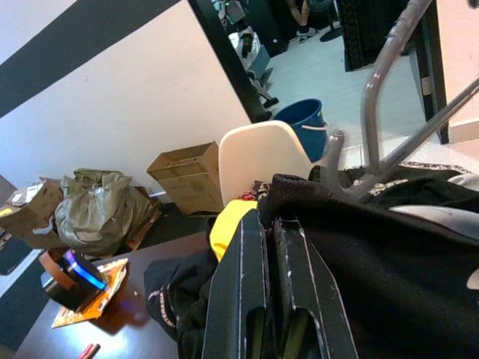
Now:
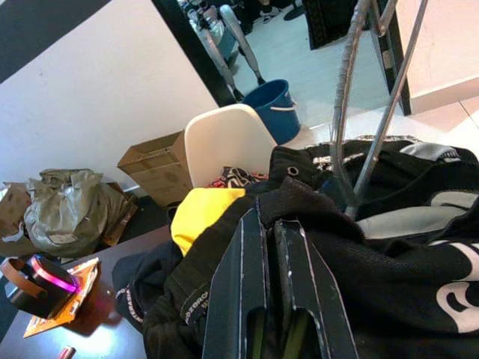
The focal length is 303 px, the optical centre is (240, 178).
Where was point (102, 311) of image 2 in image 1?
[128, 311]
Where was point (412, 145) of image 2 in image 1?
[461, 175]
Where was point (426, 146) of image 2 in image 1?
[477, 177]
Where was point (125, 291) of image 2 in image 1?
[158, 294]
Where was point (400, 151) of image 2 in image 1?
[448, 180]
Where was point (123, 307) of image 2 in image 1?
[156, 310]
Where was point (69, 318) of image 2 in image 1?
[96, 314]
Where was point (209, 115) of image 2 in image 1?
[245, 130]
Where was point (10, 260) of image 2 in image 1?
[48, 251]
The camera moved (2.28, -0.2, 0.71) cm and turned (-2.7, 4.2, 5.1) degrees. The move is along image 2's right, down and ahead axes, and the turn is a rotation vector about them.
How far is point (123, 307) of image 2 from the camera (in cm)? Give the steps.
Same point in image 1: (156, 310)
Lens distortion: small
Without the rotation = (156, 310) rotated by (2.7, -4.2, -5.1) degrees = (145, 304)
Parallax in x = 145 - 123 = 22 px
Pixels from centre = 145 - 240 = -95 px
Depth = (focal length × move right - pixels from centre × move ahead) / parallax = (303 × 2.28 - (-95) × 0.71) / 22 = (690.84 - (-67.45)) / 22 = 758.29 / 22 = 34.5 cm
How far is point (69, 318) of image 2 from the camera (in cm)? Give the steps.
Same point in image 1: (96, 314)
Lens distortion: small
Without the rotation = (96, 314) rotated by (2.7, -4.2, -5.1) degrees = (84, 315)
Parallax in x = 84 - 69 = 15 px
Pixels from centre = 84 - 240 = -156 px
Depth = (focal length × move right - pixels from centre × move ahead) / parallax = (303 × 2.28 - (-156) × 0.71) / 15 = (690.84 - (-110.76)) / 15 = 801.6 / 15 = 53.4 cm
